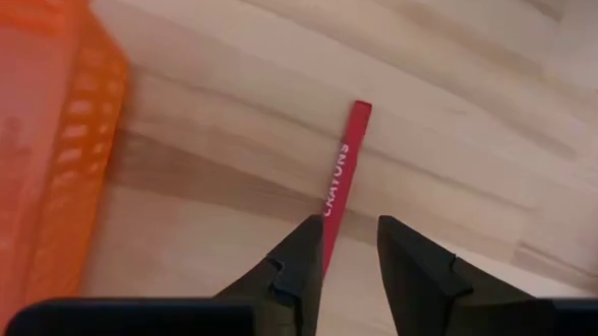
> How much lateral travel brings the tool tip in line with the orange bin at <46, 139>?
left by 83 mm
